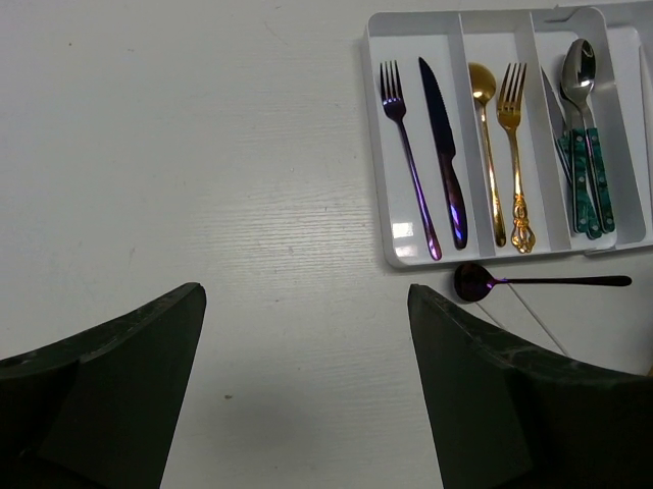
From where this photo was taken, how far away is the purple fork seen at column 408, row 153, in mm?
423 millimetres
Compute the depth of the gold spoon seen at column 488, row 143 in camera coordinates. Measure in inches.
16.9 inches
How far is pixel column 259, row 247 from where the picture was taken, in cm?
40.3 centimetres
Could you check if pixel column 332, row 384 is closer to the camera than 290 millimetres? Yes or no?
No
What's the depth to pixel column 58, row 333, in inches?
14.7 inches
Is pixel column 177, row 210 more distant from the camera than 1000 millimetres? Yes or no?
No
